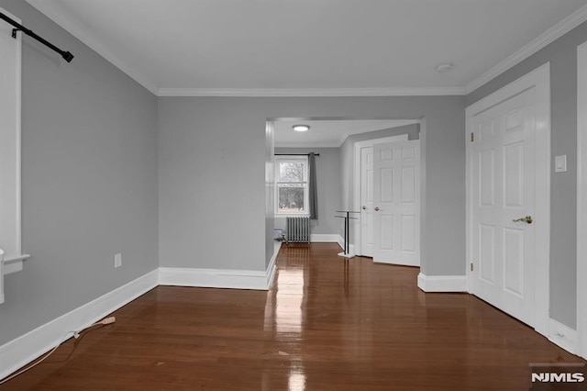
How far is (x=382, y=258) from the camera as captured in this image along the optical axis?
462 cm

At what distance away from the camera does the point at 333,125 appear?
199 inches

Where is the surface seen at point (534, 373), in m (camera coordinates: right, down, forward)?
(1.57, 1.16, 1.73)

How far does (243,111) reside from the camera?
3.33m

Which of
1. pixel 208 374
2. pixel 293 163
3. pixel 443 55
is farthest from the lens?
pixel 293 163

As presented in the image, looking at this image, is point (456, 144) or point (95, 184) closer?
point (95, 184)

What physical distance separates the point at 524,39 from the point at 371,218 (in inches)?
131

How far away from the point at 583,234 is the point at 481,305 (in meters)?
1.30

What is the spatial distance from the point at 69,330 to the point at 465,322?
3370mm

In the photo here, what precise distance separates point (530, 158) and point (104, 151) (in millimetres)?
3881

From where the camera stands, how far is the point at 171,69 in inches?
111

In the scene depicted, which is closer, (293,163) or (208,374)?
(208,374)

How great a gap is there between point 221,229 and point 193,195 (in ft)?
1.86

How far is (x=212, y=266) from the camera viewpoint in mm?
3348

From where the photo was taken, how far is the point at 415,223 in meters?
4.32

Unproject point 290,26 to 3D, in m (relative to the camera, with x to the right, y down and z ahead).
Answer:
(-0.03, -1.33, 2.08)

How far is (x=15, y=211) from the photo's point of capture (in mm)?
1670

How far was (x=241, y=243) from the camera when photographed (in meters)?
3.33

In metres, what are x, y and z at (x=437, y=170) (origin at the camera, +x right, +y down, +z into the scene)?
(1.76, -0.31, 3.22)

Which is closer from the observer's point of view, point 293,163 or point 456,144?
point 456,144

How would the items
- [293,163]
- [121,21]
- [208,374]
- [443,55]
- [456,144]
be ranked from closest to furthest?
[208,374] → [121,21] → [443,55] → [456,144] → [293,163]

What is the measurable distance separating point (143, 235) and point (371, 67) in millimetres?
3124

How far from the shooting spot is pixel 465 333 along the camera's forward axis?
2227mm
